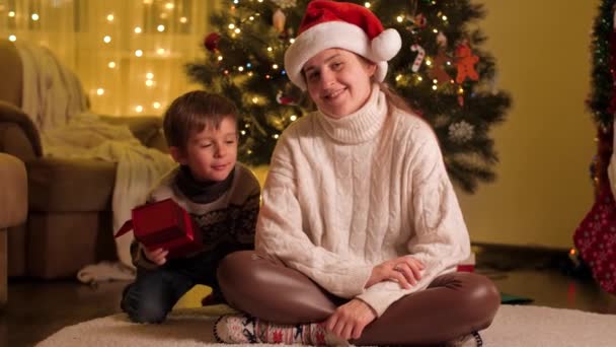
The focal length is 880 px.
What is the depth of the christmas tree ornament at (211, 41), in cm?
322.5
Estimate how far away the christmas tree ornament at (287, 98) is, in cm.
308.2
